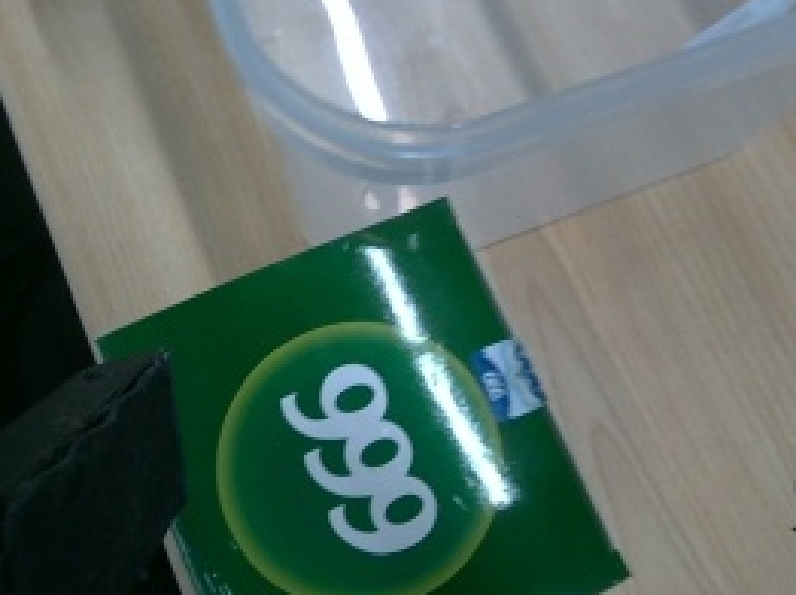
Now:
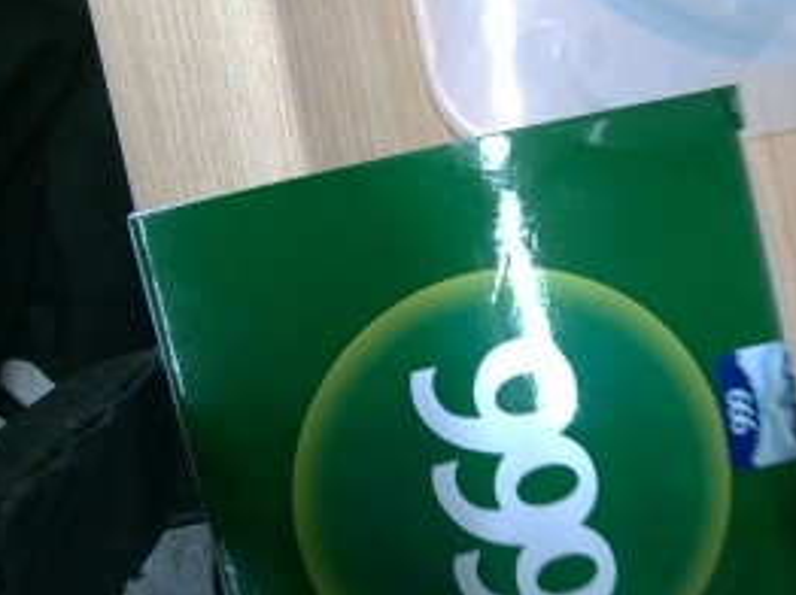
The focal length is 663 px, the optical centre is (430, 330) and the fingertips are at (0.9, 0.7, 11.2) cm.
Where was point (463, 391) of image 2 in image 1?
[315, 404]
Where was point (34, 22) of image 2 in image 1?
[2, 246]
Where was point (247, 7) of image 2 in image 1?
[163, 204]
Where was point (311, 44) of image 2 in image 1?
[211, 220]
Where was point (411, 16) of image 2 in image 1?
[280, 189]
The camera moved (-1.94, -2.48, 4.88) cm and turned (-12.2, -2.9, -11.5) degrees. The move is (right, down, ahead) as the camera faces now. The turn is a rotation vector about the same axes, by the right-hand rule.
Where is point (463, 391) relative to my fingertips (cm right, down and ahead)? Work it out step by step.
In image 1: (315, 404)
Lens distortion: small
Without the rotation = (315, 404) rotated by (12.2, 2.9, 11.5) degrees = (351, 242)
Shift in y = 242 - 391 = -149 px
Pixels from centre = 242 - 330 = -88 px
Depth = (focal length · move down - pixels from centre · move ahead) / shift = (663 · (-2.48) - (-88) · 4.88) / (-149) = (-1644.24 - (-429.44)) / (-149) = -1214.8 / (-149) = 8.2 cm
Right of the camera = (x - centre x) · depth / focal length = (463 - 430) · 8.2 / 663 = 0.4 cm
Down from the camera = (y - centre y) · depth / focal length = (391 - 330) · 8.2 / 663 = 0.8 cm
From the fingertips = (right, down, depth) - fingertips = (0.4, 0.8, 8.2) - (0.9, 0.7, 11.2) = (-0.5, 0.1, -3.0) cm
Would the fingertips close on that exact spot? maybe
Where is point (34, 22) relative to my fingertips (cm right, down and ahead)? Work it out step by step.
In image 1: (2, 246)
Lens distortion: small, but the shift is too small to rely on once the turn is undone
Estimated depth ≈ 18.8 cm
Right of the camera = (x - centre x) · depth / focal length = (34 - 430) · 18.8 / 663 = -11.2 cm
Down from the camera = (y - centre y) · depth / focal length = (22 - 330) · 18.8 / 663 = -8.7 cm
From the fingertips = (right, down, depth) - fingertips = (-11.2, -8.7, 18.8) - (0.9, 0.7, 11.2) = (-12.1, -9.4, 7.6) cm
Would the fingertips close on that exact spot? no
